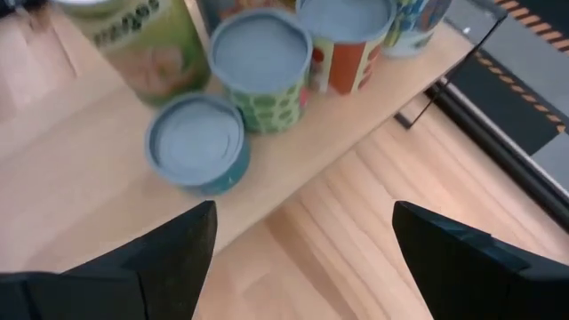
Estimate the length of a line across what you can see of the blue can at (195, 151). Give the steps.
Actual span ≈ 6.2 cm
Endpoints: (181, 186), (219, 97)
Apparent span = √((219 - 181)² + (186 - 97)²) = 97 px
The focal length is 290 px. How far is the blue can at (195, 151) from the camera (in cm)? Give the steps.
Depth = focal length · actual span / apparent span = 290 · 6.2 / 97 = 18.5 cm
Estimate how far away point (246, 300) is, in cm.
30.9
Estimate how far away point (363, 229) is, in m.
0.33
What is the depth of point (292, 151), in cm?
20.9
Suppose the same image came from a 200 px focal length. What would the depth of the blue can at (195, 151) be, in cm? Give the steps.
Depth = focal length · actual span / apparent span = 200 · 6.2 / 97 = 12.8 cm
